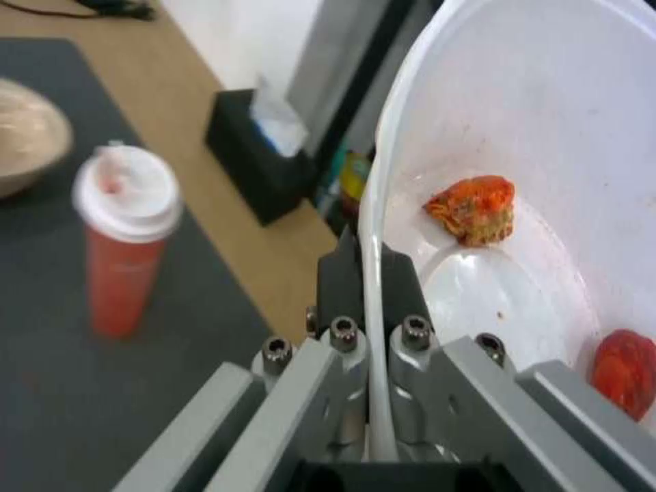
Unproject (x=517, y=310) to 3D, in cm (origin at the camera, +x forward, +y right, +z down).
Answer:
(19.7, 11.3, 2.9)

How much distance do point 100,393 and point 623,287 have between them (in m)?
0.50

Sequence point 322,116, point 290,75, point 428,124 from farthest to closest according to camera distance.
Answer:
point 322,116
point 290,75
point 428,124

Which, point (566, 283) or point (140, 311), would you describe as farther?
point (140, 311)

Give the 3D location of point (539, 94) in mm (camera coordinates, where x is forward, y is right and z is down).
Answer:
(184, 117, -63)

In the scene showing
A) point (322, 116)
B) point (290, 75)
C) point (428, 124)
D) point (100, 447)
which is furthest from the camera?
point (322, 116)

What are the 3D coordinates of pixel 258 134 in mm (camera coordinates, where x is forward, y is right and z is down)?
(624, -132, -155)

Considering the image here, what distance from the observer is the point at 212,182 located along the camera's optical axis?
2.027 ft

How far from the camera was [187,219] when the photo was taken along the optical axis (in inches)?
21.82

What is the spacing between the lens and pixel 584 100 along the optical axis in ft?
0.59

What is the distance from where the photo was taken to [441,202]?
20.1 cm

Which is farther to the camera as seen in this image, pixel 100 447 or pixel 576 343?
pixel 100 447

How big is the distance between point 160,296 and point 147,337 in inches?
1.98

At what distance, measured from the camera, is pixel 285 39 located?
0.71 meters

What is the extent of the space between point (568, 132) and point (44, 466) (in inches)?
19.80

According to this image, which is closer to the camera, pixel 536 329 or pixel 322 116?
pixel 536 329

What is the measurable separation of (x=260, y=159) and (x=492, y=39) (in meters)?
0.49

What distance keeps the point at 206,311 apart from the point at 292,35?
46.9cm

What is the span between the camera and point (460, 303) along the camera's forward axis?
0.19m

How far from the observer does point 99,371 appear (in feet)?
1.30

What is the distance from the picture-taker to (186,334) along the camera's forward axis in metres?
0.47

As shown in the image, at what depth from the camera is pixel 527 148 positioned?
0.661ft

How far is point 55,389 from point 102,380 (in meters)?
0.04
